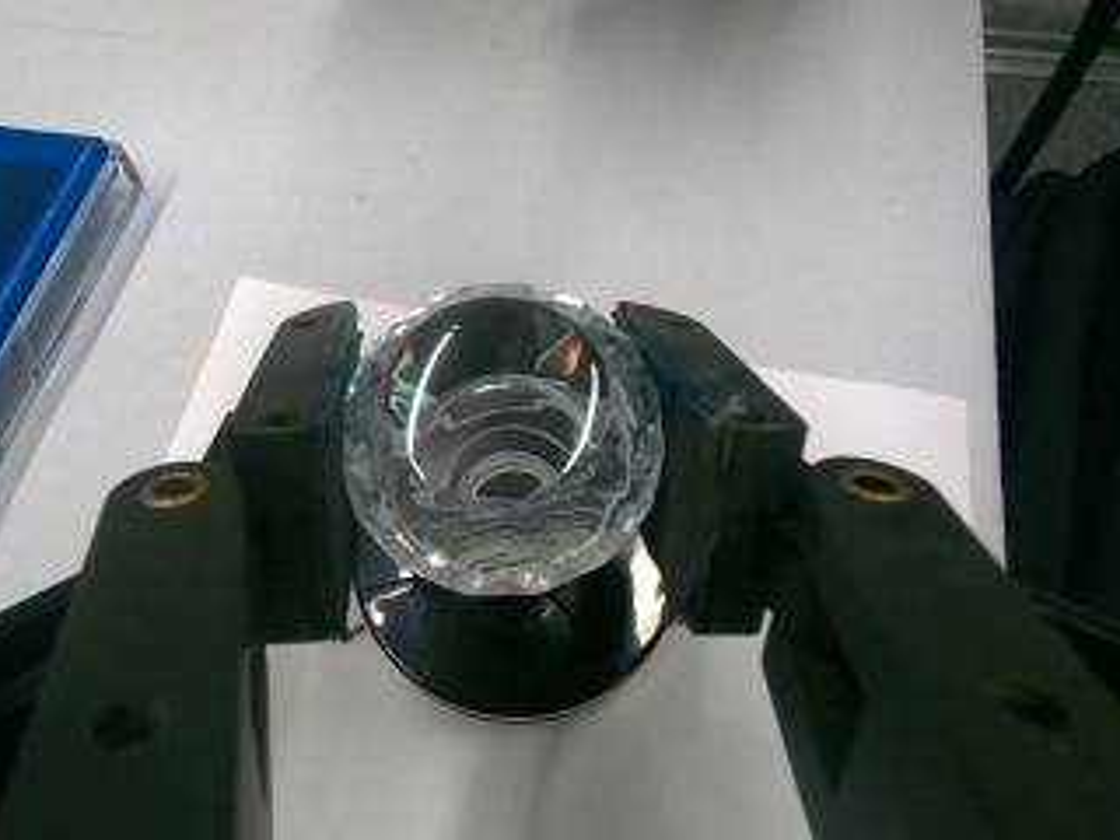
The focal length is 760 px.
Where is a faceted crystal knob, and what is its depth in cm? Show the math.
Position in the image: (502, 404)
Edges: (502, 288), (502, 593)
Size in pixels = 593 − 288 = 305 px
True size ≈ 3.7 cm
Distance from the camera = focal length × true size / size in pixels = 760 × 3.7 / 305 = 9.2 cm
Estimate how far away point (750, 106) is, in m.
0.176
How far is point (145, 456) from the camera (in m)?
0.152
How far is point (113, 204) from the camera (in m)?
0.173
